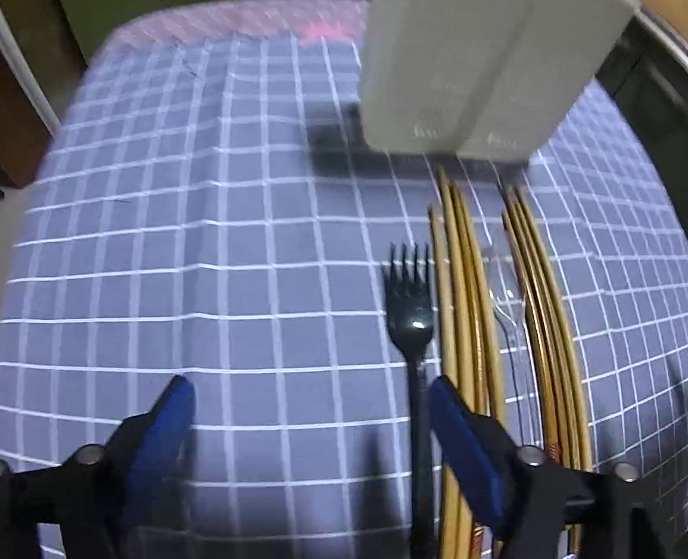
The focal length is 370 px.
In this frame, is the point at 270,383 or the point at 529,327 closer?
the point at 270,383

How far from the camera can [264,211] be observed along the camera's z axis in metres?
0.20

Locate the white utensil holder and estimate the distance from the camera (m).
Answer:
(481, 34), 0.143 m

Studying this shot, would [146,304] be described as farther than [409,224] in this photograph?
No

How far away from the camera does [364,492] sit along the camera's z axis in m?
0.15

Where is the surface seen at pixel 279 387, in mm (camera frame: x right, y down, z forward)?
(-30, 51, 167)

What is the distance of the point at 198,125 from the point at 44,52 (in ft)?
3.97

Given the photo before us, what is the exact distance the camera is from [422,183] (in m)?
0.23

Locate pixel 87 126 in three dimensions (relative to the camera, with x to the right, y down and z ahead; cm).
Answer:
(-19.9, -12.5, 22.0)

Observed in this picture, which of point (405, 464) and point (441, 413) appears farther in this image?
point (405, 464)

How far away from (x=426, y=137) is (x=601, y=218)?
0.16 metres

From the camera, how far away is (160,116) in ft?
0.74

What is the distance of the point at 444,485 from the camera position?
0.16m

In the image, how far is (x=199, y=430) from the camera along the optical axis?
15.3 centimetres

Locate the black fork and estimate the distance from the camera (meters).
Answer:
(416, 326), 0.184 meters

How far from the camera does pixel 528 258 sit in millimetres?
210

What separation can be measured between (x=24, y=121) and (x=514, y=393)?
4.503 feet

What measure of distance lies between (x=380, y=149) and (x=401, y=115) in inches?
1.34

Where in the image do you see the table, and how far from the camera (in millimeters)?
(195, 255), 188 millimeters

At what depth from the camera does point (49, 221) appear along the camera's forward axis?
0.18 m
